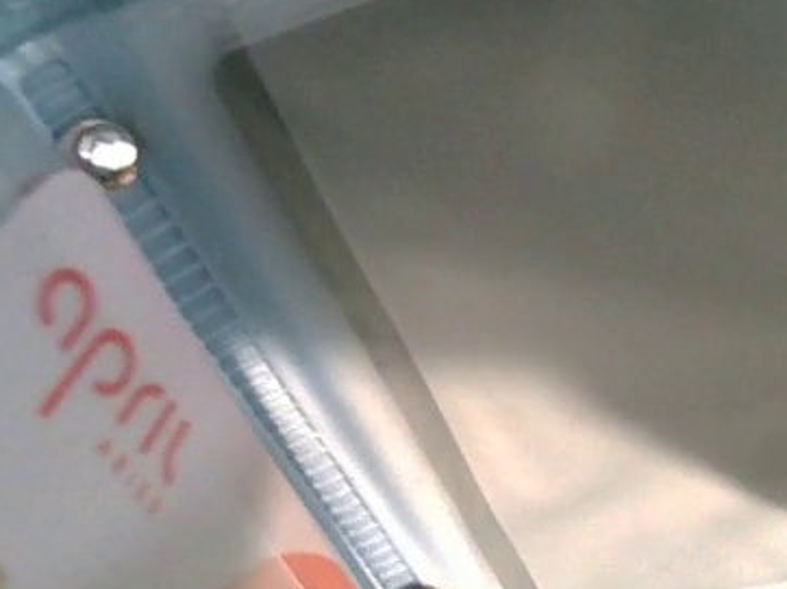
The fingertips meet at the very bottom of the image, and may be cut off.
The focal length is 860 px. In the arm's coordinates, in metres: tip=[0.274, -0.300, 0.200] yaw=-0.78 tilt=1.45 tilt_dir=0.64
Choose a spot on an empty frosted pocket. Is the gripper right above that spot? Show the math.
Empty frosted pocket: pixel (631, 198)
Spot straight below the gripper: (471, 582)
Gap right in the picture ≈ -0.025 m (measured parallel to the ground, though from here the point appears right of the landing spot)
Gap up in the picture ≈ 0.012 m
Picture right, in the arm's axes = (cos(yaw), sin(yaw)) = (cos(-0.78), sin(-0.78)) = (0.711, -0.703)
Picture up, in the arm's axes = (-sin(yaw), cos(yaw)) = (0.703, 0.711)
Move = gap right × picture right + gap up × picture up = -0.025 × (0.711, -0.703) + 0.012 × (0.703, 0.711) = (-0.009, 0.026) m
New position = tip + move = (0.274, -0.300) + (-0.009, 0.026) = (0.265, -0.274) m
Length of the move = √((-0.009)² + 0.026²) = 0.028 m
Lined up (within 0.02 m)? 0.028 ≥ 0.02, so no
